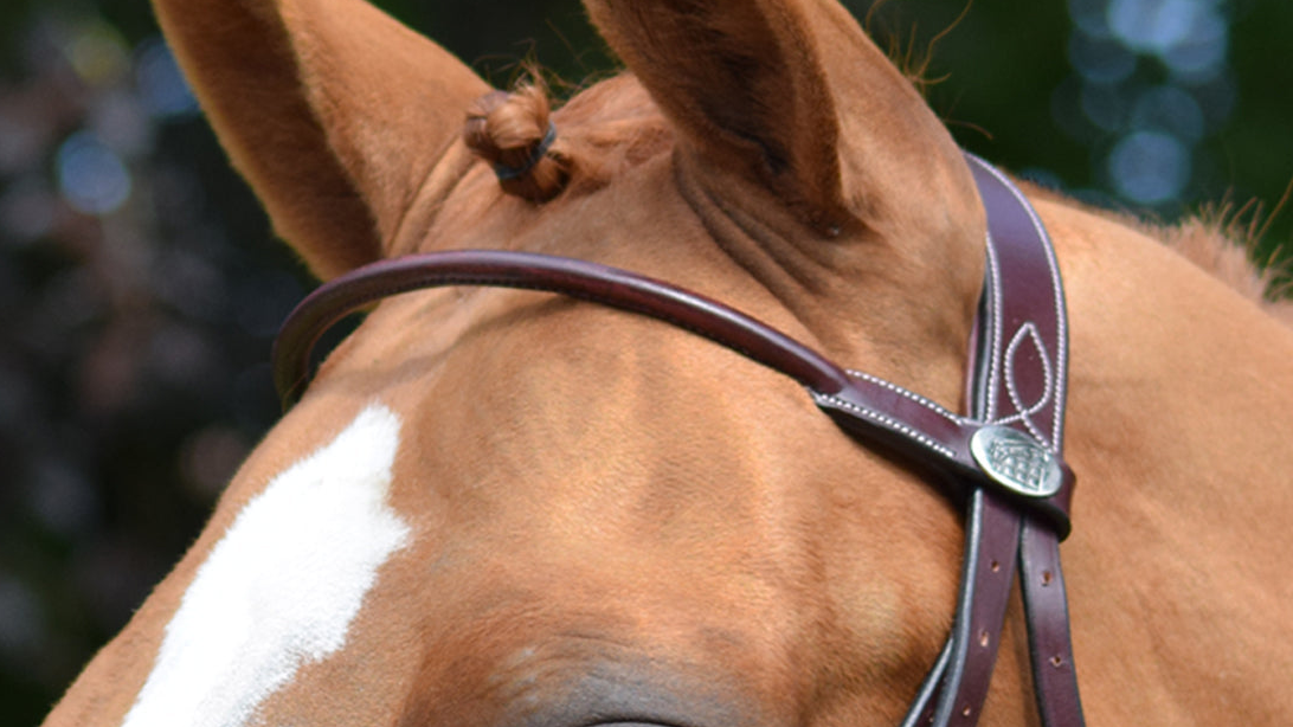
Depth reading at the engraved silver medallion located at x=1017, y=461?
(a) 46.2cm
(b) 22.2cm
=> (a)
